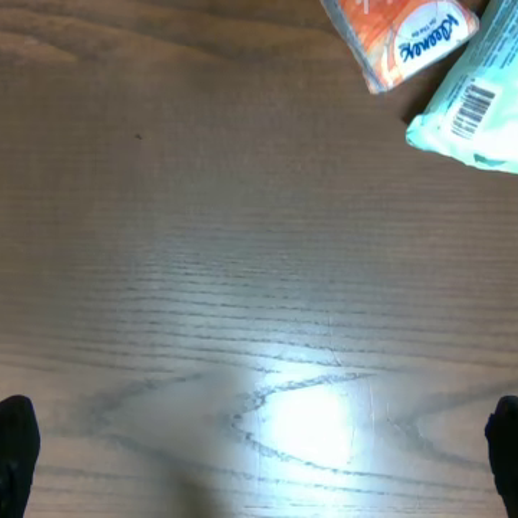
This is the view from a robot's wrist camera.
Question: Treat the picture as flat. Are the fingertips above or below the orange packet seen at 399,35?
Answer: below

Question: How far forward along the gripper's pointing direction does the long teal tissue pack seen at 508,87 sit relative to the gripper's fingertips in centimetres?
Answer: approximately 15.2 cm

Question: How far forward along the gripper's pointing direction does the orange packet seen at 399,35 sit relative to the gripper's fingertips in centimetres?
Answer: approximately 16.0 cm

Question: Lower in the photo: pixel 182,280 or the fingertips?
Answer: the fingertips

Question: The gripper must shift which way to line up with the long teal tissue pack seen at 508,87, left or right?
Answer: right

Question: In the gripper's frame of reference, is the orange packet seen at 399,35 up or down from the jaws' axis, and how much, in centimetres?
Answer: up by 7.1 cm

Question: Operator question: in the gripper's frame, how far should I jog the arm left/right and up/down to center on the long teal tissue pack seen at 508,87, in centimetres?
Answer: right by 11.4 cm, up by 5.0 cm

